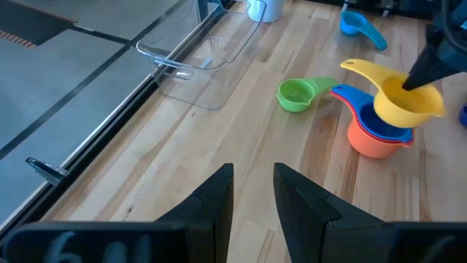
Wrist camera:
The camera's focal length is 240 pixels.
Along the tool axis, the yellow cup at pixel (419, 102) sits beyond the tool tip by 0.215 metres.
The forward distance from the fingertips along the tool axis to the green cup at pixel (299, 90) is 0.359 metres.
Centering the tool tip on the green cup at pixel (299, 90) calls for a sideways translation of 0.113 metres to the right.
The arm's lateral step to align the jaws with the yellow cup at pixel (419, 102) is 0.238 metres to the right.
